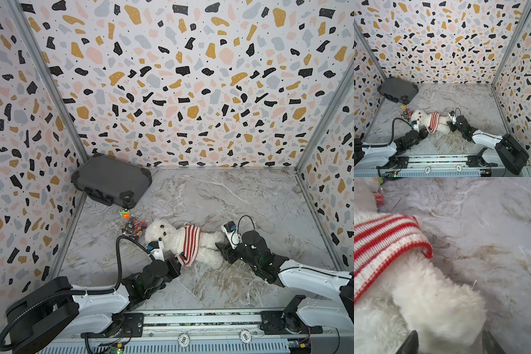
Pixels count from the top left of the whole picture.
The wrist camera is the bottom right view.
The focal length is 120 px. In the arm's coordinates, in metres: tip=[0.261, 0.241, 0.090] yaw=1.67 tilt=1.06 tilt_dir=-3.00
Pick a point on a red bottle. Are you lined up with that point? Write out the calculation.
Red bottle: pixel (379, 199)
Where the gripper would land if it went straight down: (452, 343)
Error right in the image ≈ -0.179 m
Error up in the image ≈ 0.293 m
Image right, in the arm's axes = (cos(yaw), sin(yaw)) = (cos(1.67), sin(1.67)) = (-0.099, 0.995)
Image up, in the arm's axes = (-sin(yaw), cos(yaw)) = (-0.995, -0.099)
Move = error right × image right + error up × image up = -0.179 × (-0.099, 0.995) + 0.293 × (-0.995, -0.099) = (-0.274, -0.207) m
New position = tip + move = (0.261, 0.241) + (-0.274, -0.207) = (-0.013, 0.034) m
Distance to move = √((-0.274)² + (-0.207)²) = 0.343 m
Lined up (within 0.02 m)? 0.343 ≥ 0.02, so no
